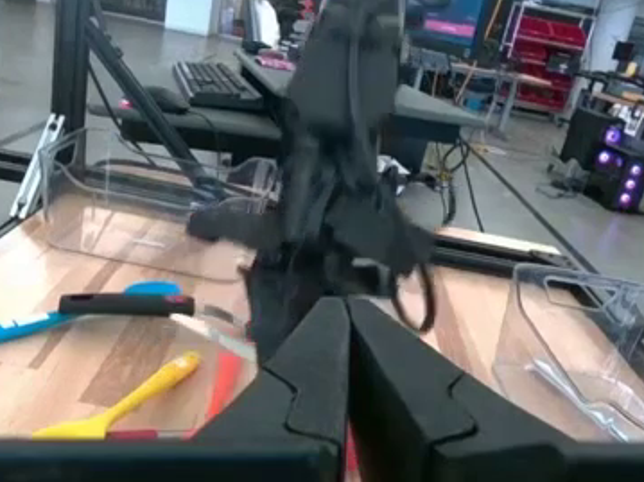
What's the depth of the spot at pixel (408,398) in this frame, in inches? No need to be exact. The depth is 3 in.
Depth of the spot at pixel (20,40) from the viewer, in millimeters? 4664 mm from the camera.
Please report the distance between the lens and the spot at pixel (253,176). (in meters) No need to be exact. 0.89 m.
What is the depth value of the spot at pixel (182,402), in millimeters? It's roughly 459 mm from the lens.
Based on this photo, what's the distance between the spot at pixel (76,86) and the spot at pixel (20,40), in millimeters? Approximately 4717 mm.
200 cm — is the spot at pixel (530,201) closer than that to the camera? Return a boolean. False
